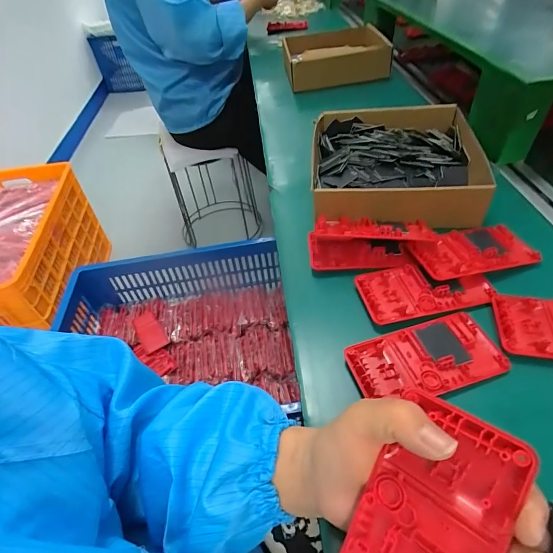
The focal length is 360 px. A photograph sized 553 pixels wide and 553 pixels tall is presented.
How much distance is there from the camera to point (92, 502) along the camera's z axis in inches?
7.34

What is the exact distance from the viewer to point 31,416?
16.8 centimetres

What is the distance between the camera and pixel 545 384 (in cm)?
28.0

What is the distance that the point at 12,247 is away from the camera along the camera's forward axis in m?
1.065

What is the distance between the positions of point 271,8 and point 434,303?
1110 millimetres

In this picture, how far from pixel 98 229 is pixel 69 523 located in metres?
1.595

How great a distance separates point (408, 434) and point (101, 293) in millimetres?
1002

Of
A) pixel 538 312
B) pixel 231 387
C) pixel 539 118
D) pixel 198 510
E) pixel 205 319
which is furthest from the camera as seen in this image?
pixel 205 319

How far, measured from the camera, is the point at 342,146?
0.495 meters

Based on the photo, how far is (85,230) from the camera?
57.77 inches

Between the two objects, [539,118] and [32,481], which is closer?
[32,481]

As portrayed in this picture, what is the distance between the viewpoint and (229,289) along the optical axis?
1078mm

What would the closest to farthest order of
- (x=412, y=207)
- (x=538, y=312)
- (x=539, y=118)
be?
(x=538, y=312) → (x=412, y=207) → (x=539, y=118)

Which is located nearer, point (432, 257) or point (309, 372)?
point (432, 257)

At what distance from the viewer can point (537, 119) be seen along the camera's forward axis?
43.3 centimetres

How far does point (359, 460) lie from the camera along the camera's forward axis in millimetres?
187

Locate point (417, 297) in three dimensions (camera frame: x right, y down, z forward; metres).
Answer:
(0.133, 0.020, 0.337)

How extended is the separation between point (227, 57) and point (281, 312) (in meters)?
0.703

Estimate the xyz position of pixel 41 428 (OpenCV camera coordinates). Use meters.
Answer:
(-0.111, 0.072, 0.169)

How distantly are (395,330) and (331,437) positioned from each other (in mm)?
149

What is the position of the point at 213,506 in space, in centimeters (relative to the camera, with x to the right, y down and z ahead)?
(-3.8, 14.1, 21.9)

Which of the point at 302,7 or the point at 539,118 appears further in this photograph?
the point at 302,7

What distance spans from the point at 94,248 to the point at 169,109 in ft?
2.517
